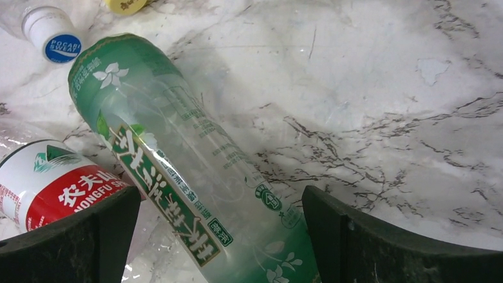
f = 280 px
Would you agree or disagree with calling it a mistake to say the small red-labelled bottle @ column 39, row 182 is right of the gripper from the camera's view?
agree
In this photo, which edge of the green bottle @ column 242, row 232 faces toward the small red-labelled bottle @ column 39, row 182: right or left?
left
